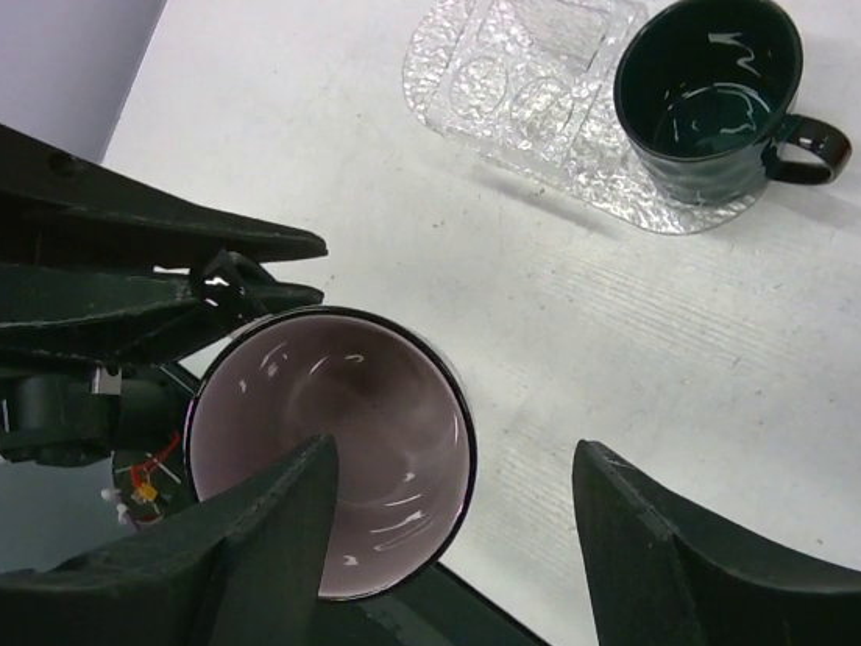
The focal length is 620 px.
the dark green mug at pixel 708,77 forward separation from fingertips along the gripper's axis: 287 millimetres
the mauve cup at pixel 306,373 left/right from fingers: left: 49 millimetres
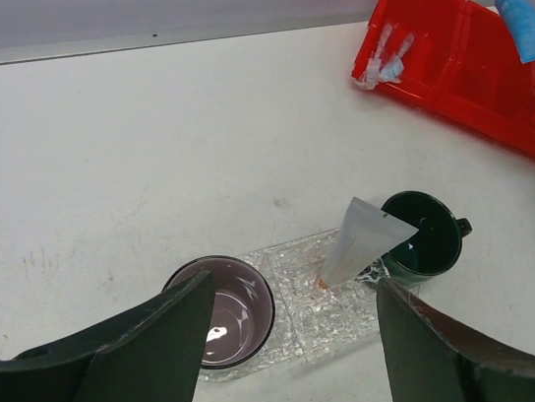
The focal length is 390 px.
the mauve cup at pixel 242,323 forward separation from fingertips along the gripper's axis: 91 millimetres
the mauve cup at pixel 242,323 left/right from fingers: left: 58 millimetres
